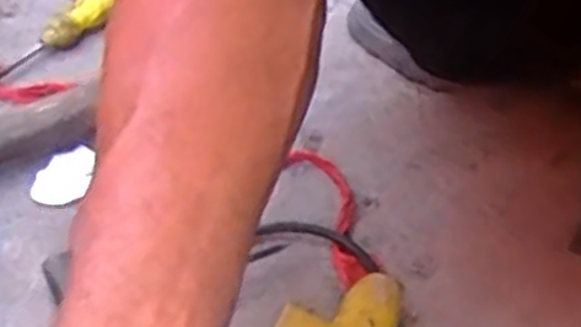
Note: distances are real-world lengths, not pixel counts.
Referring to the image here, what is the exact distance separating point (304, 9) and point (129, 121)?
92 millimetres

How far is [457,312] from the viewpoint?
53.1 cm

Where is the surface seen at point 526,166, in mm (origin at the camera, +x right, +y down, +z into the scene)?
(162, 2, 622)

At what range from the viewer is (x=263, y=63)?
1.185ft

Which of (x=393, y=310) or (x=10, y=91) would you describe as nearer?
(x=393, y=310)

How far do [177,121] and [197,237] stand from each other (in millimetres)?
46

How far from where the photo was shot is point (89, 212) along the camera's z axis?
12.76 inches

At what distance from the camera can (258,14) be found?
36.2 centimetres

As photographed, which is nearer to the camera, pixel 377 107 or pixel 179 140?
pixel 179 140

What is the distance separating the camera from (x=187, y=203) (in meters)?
0.33

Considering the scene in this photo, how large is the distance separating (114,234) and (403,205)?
11.97 inches

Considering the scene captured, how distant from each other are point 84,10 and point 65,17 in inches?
0.65

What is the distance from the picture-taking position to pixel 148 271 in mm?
313

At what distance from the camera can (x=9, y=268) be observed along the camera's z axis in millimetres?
528

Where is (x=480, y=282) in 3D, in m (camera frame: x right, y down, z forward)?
(0.116, 0.073, 0.549)

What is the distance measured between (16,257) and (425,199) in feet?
0.88

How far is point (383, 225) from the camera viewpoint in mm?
572

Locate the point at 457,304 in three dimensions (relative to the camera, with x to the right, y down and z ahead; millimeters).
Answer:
(99, 84, 535)

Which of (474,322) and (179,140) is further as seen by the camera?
(474,322)

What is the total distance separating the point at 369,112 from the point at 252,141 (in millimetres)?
310

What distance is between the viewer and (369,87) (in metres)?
0.67

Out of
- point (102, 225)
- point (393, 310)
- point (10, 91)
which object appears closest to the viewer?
point (102, 225)

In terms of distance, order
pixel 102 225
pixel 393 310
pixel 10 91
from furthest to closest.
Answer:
1. pixel 10 91
2. pixel 393 310
3. pixel 102 225
